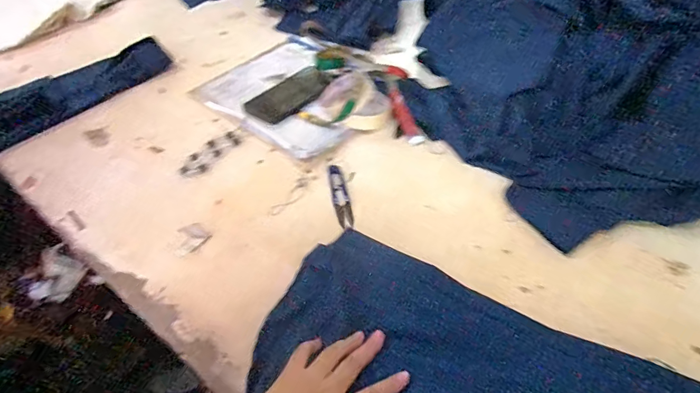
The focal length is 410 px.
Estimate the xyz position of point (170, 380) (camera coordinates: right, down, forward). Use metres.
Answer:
(-0.177, 0.181, 0.400)

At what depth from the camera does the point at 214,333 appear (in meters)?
0.435

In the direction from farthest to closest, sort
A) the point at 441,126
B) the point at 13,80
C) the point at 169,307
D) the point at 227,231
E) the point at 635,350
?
1. the point at 13,80
2. the point at 441,126
3. the point at 227,231
4. the point at 169,307
5. the point at 635,350

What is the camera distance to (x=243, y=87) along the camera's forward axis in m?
0.706

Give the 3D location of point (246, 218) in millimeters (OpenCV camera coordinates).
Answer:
(-135, 29, 534)

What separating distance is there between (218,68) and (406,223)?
1.697 feet

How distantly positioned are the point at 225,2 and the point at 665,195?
0.980 m

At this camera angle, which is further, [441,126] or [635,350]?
[441,126]

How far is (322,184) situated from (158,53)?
1.638 ft

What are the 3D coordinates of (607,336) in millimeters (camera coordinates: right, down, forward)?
(245, 133, 396)

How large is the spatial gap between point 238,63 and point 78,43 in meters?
0.451

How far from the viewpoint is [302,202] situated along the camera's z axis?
0.545 meters

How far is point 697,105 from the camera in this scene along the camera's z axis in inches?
18.77

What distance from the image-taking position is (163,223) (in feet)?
1.773

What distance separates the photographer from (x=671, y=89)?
0.500 meters

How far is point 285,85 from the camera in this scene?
689 mm

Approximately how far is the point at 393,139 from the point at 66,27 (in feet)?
2.872

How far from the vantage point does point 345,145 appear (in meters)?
0.604

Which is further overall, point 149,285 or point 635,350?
point 149,285

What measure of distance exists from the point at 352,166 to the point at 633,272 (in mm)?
349

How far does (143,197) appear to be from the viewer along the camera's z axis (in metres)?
0.573

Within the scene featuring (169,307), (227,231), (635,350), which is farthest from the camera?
(227,231)

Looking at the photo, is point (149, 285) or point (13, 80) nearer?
point (149, 285)
